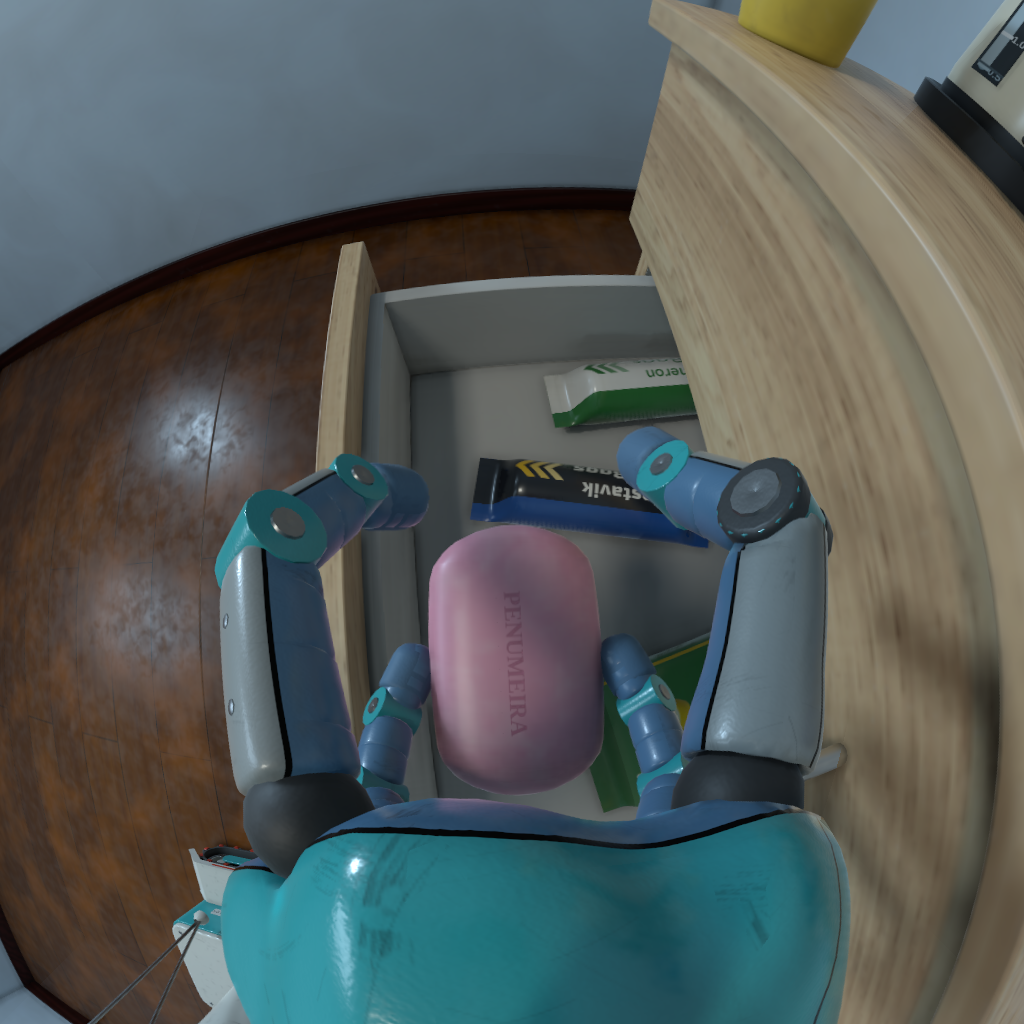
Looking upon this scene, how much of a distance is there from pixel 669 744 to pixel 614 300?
324mm

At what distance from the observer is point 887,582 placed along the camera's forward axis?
0.358 ft

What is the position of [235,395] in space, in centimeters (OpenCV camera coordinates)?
(-67.6, -28.5, 95.1)

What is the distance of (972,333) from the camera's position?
59mm

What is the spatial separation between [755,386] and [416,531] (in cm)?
27.6

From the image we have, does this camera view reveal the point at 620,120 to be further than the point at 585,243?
No

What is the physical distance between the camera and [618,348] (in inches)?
15.67

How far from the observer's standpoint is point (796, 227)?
0.124m

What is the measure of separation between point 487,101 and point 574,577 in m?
1.174

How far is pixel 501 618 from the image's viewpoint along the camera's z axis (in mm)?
131

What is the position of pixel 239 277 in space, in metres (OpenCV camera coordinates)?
(-0.812, -0.698, 1.066)

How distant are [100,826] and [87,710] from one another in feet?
1.093

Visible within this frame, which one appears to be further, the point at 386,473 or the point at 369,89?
the point at 369,89

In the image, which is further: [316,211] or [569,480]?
[316,211]

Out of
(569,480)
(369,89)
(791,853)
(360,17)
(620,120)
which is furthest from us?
(620,120)

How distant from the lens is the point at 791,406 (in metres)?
0.155

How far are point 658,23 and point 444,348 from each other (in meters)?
0.303

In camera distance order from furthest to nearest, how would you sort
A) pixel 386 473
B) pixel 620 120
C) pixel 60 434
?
pixel 60 434, pixel 620 120, pixel 386 473

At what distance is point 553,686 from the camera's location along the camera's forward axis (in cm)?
12.7

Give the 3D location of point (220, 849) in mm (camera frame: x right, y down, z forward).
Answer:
(-627, 726, 648)

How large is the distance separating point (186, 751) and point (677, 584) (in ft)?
3.397

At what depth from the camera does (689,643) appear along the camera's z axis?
31.2 centimetres

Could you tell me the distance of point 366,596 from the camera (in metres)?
0.250
